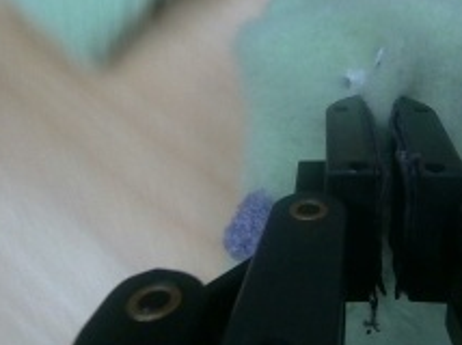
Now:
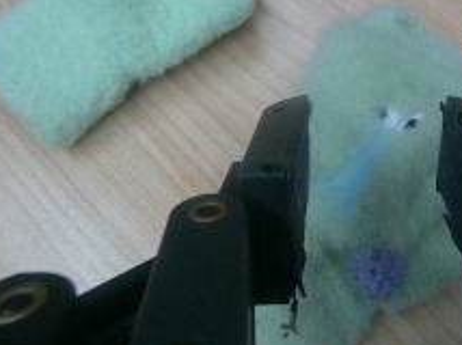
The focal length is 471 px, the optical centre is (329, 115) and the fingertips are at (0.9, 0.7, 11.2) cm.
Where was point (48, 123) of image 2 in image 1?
[82, 40]
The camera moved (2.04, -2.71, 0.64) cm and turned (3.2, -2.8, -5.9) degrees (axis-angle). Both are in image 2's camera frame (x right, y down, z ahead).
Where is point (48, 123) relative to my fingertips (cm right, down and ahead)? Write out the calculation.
In image 1: (82, 40)
Lens distortion: small
With the camera's turn undone = (82, 40) rotated by (-3.2, 2.8, 5.9) degrees = (120, 45)
Shift in y = 45 - 123 = -78 px
Pixels from centre = 45 - 115 = -70 px
Depth = (focal length * move down - pixels from centre * move ahead) / shift = (471 * (-2.71) - (-70) * 0.64) / (-78) = (-1276.41 - (-44.8)) / (-78) = -1231.61 / (-78) = 15.8 cm
Right of the camera = (x - centre x) * depth / focal length = (48 - 329) * 15.8 / 471 = -9.4 cm
Down from the camera = (y - centre y) * depth / focal length = (123 - 115) * 15.8 / 471 = 0.3 cm
Offset = (right, down, depth) - fingertips = (-9.4, 0.3, 15.8) - (0.9, 0.7, 11.2) = (-10.3, -0.4, 4.6) cm
Would closing now pinch that exact spot? no
